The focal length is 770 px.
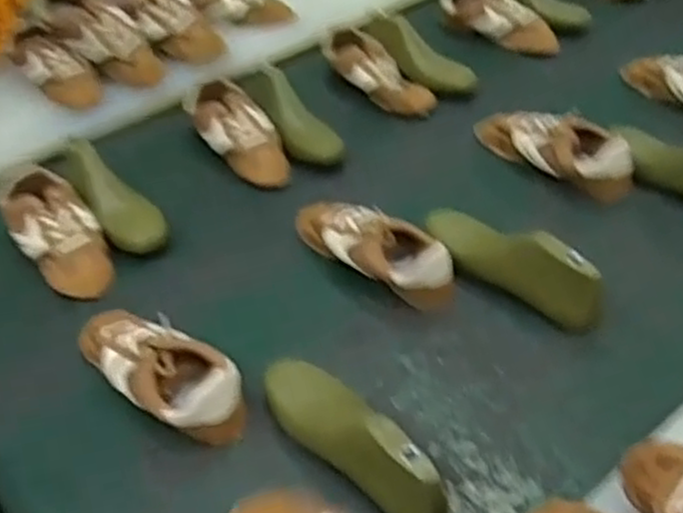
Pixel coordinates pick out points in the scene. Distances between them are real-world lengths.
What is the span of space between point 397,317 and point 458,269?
88 millimetres

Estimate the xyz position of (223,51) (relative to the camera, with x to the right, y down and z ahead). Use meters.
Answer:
(-0.188, -0.325, 1.233)

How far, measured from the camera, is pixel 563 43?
1323mm

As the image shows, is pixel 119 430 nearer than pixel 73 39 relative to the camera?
Yes

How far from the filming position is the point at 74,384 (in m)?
0.849

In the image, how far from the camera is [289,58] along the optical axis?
1.237 m

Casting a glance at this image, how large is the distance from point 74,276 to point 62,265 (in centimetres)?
2.5

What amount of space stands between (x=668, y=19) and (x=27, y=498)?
1266 millimetres

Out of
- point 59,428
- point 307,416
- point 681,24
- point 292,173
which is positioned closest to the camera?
point 307,416

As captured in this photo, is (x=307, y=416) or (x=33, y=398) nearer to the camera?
(x=307, y=416)

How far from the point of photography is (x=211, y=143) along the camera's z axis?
1096mm

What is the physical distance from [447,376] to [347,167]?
400 mm

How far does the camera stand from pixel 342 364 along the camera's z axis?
0.850 m

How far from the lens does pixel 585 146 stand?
3.375 ft

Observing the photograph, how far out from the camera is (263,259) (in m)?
0.998

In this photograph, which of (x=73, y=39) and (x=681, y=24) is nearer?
(x=73, y=39)

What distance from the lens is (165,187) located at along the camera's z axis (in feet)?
3.458

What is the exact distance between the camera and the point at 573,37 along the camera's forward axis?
1.355 meters

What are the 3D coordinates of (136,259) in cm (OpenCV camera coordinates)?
(-26.2, 0.4, 98.8)

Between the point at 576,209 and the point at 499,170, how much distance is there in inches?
4.92

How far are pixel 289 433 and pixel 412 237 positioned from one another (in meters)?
0.267

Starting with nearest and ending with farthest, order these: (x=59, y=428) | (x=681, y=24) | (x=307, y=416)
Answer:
(x=307, y=416) < (x=59, y=428) < (x=681, y=24)

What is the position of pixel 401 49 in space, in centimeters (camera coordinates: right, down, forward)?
(9.6, -32.8, 122.8)
